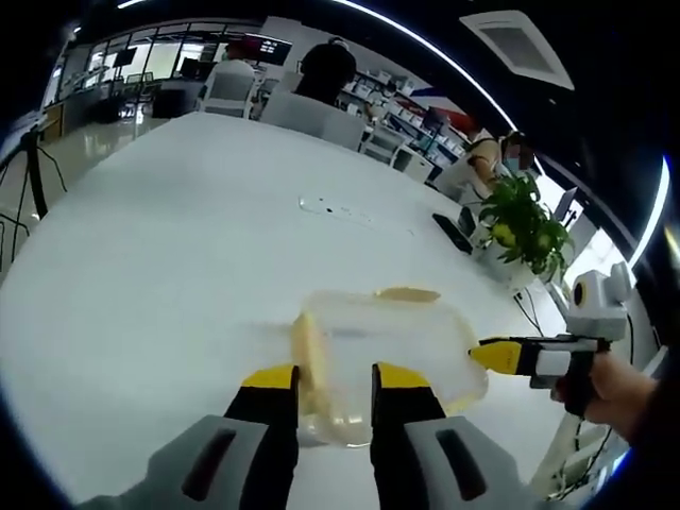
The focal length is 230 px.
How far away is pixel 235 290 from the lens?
205 millimetres

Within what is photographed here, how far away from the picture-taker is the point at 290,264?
262 mm

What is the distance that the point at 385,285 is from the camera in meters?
0.310

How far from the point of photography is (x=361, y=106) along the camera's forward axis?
4.053 m

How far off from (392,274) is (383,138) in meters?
2.871

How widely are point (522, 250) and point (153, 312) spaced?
0.774 m

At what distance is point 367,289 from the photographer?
28.8 centimetres

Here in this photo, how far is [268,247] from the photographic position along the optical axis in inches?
10.51

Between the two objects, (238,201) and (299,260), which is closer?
(299,260)

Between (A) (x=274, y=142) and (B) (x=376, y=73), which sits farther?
(B) (x=376, y=73)

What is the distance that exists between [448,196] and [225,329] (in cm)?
156.0

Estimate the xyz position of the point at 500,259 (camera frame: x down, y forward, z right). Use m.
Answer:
(-0.010, 0.539, 0.491)

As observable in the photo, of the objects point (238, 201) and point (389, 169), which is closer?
point (238, 201)

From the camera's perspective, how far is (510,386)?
26.0cm

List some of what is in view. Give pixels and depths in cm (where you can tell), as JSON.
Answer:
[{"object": "white table", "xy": [159, 244], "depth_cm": 19.4}, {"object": "potted plant", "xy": [519, 218], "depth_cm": 46.2}, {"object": "clear plastic container", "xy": [388, 345]}]

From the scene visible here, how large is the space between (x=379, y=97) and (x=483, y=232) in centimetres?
452.2

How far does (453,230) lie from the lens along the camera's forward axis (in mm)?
644

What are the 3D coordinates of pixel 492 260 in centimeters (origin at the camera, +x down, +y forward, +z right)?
(-0.7, 57.6, 48.5)
